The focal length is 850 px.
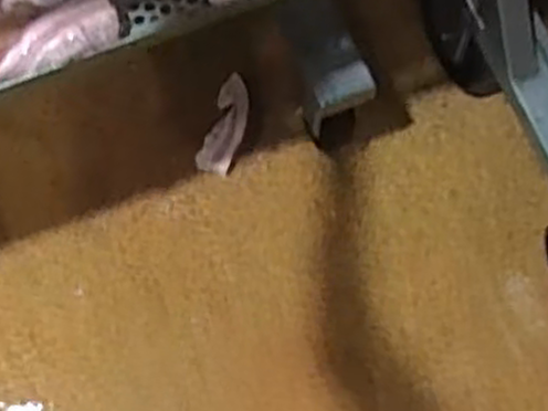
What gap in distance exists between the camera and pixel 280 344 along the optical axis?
4.172 feet

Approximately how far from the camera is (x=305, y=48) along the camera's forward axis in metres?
1.17

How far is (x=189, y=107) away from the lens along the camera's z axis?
4.602 ft

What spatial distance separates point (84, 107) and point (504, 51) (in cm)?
65.5

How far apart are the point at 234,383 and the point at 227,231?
9.05 inches

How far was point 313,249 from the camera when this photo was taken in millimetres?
1313

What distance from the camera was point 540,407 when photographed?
124.5 cm

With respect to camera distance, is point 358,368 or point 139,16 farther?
point 358,368

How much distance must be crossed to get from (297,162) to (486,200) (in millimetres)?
294

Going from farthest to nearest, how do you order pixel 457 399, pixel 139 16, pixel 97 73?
pixel 97 73, pixel 457 399, pixel 139 16

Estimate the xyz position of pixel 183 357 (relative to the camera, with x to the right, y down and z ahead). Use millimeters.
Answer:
(-134, 226, 1263)

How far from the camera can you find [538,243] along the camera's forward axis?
1308 millimetres

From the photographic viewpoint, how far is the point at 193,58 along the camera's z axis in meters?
1.40

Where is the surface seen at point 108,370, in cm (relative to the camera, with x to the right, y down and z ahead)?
(-24.7, 24.7, 126.2)

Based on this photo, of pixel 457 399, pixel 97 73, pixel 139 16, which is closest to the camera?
pixel 139 16

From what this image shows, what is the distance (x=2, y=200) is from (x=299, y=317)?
0.51 m

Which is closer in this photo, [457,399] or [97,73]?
[457,399]

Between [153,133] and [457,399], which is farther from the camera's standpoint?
[153,133]

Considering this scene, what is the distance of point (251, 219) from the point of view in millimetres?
1319

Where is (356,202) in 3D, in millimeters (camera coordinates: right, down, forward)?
(125, -4, 1326)

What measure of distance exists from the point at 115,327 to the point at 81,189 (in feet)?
0.81

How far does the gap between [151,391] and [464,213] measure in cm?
54.5

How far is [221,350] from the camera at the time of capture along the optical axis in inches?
49.93
